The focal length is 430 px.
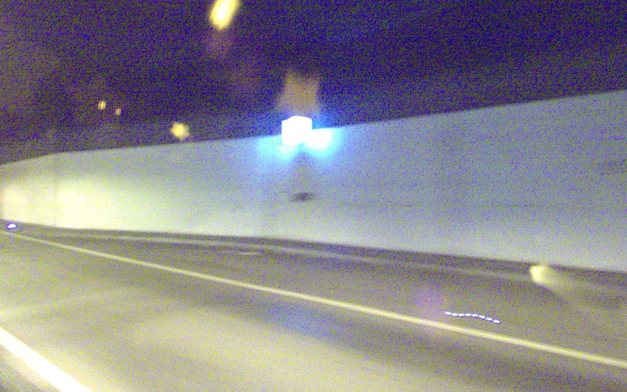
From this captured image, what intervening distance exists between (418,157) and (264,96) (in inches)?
199

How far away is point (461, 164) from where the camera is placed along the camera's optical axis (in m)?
8.43

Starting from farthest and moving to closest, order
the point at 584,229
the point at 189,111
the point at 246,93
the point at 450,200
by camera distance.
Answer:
1. the point at 189,111
2. the point at 246,93
3. the point at 450,200
4. the point at 584,229

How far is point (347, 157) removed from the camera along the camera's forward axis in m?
10.2

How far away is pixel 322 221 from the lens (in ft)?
35.1

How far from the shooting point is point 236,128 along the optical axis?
12502 millimetres

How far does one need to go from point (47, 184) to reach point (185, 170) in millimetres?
7638

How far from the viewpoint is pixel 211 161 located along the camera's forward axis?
12.9 metres

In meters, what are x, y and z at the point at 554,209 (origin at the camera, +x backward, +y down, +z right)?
(-7.38, 0.21, 4.10)

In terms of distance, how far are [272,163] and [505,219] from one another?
20.5 feet

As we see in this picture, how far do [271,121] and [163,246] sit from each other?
4.27 m

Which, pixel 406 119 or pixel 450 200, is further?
pixel 406 119

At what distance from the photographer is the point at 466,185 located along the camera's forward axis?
836 centimetres

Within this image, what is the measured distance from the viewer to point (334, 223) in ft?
34.4

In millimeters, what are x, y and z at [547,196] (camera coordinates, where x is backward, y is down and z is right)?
(-7453, 8, 4022)

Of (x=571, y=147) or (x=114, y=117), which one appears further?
(x=114, y=117)

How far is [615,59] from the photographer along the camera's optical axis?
6.82m

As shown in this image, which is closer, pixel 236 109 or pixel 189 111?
pixel 236 109

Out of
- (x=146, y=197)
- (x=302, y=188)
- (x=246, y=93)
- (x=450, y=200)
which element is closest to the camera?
(x=450, y=200)

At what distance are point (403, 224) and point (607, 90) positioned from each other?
4254 mm

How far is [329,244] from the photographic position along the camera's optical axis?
32.0 ft

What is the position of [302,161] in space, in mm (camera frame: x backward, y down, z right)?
(-11148, -868, -287)

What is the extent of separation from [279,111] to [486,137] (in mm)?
5624
